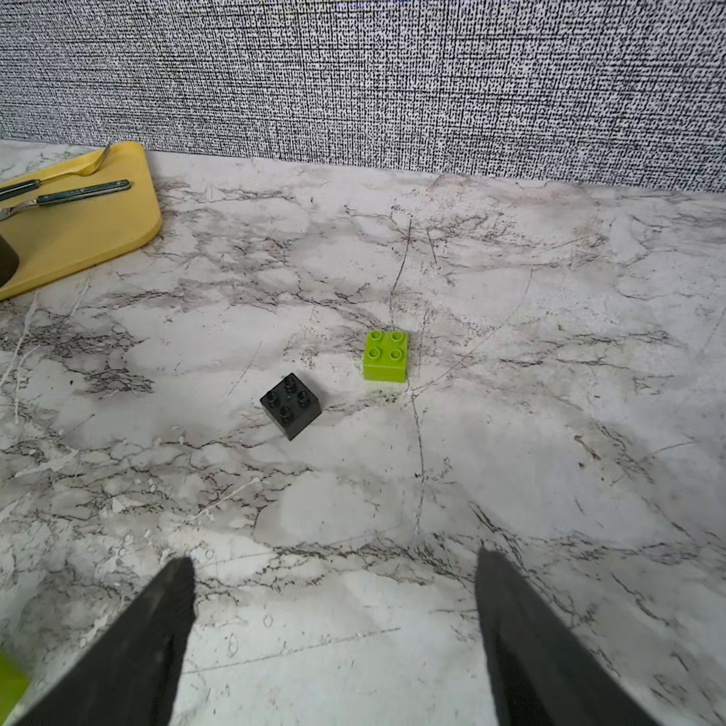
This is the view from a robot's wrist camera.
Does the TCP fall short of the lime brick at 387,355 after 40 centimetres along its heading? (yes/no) no
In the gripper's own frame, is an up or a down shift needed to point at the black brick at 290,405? down
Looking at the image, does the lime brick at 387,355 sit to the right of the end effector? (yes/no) yes
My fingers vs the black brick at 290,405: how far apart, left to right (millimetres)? left by 33 millimetres
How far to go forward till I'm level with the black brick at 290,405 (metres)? 0.186 metres
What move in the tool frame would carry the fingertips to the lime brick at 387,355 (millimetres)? right by 40 millimetres; down by 52 millimetres; forward by 212 millimetres
